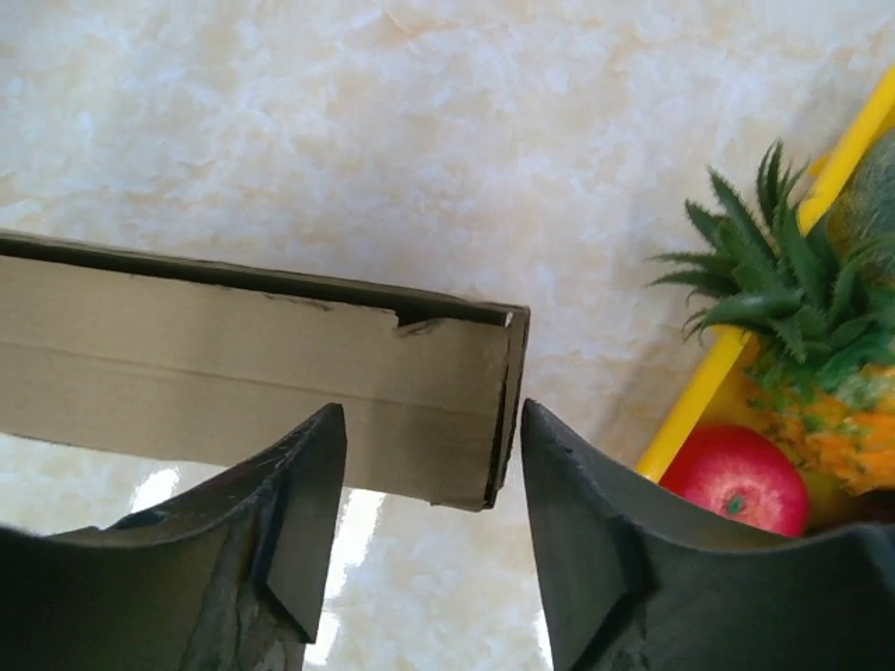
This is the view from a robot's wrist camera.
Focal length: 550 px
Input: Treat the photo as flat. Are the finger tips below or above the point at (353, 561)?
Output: above
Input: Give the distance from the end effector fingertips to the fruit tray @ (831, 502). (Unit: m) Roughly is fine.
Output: 0.29 m
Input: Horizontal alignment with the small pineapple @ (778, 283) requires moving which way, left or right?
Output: right
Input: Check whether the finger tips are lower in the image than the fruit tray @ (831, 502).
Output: no
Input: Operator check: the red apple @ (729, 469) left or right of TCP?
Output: right
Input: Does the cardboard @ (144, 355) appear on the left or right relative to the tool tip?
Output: left
